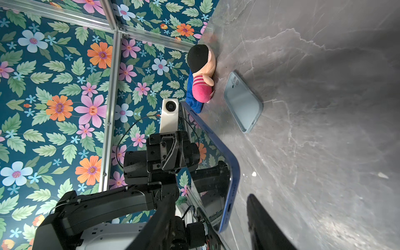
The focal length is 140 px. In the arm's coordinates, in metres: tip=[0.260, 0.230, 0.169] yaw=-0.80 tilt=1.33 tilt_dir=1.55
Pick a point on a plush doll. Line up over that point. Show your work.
Plush doll: at (202, 73)
Going straight down, the gripper lands at: (348, 187)
Gap right in the image ≈ -0.287 m
Gap up in the image ≈ 0.300 m
Image right, in the arm's axes = (cos(yaw), sin(yaw)) = (cos(-0.80), sin(-0.80)) = (0.697, -0.717)
Image up, in the arm's axes = (-sin(yaw), cos(yaw)) = (0.717, 0.697)
Move = gap right · image right + gap up · image up = -0.287 · (0.697, -0.717) + 0.300 · (0.717, 0.697) = (0.015, 0.415) m
Goal = tip + move = (0.260, 0.230) + (0.015, 0.415) = (0.275, 0.645) m
Length of the move = √(0.015² + 0.415²) = 0.415 m
Lined up before moving (within 0.02 m)? 0.415 ≥ 0.02, so no
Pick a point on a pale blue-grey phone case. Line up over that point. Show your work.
Pale blue-grey phone case: at (242, 101)
Going straight down, the gripper lands at: (348, 187)
Gap right in the image ≈ -0.159 m
Gap up in the image ≈ 0.157 m
Image right, in the arm's axes = (cos(yaw), sin(yaw)) = (cos(-0.80), sin(-0.80)) = (0.697, -0.717)
Image up, in the arm's axes = (-sin(yaw), cos(yaw)) = (0.717, 0.697)
Move = gap right · image right + gap up · image up = -0.159 · (0.697, -0.717) + 0.157 · (0.717, 0.697) = (0.002, 0.223) m
Goal = tip + move = (0.260, 0.230) + (0.002, 0.223) = (0.262, 0.453) m
Length of the move = √(0.002² + 0.223²) = 0.223 m
Lined up before moving (within 0.02 m)? 0.223 ≥ 0.02, so no
